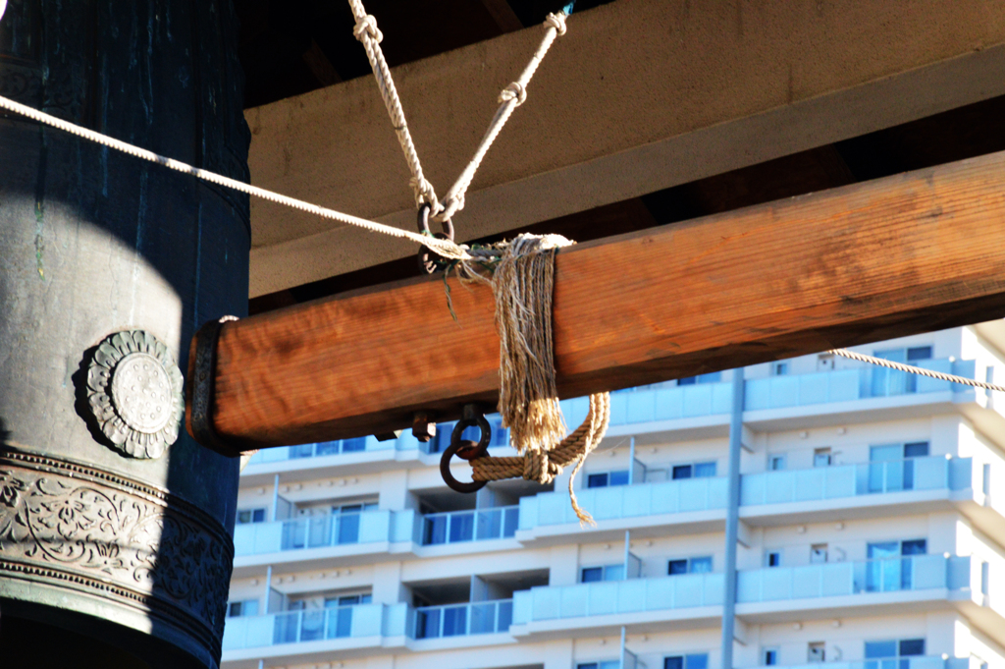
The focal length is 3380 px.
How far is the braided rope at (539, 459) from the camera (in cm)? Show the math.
Edges: (473, 478), (608, 393)
True span ≈ 18.3 cm
Span in the image = √((608 - 473)² + (478 - 393)²) = 160 px
Depth = focal length · true span / span in the image = 3380 · 18.3 / 160 = 386.6 cm
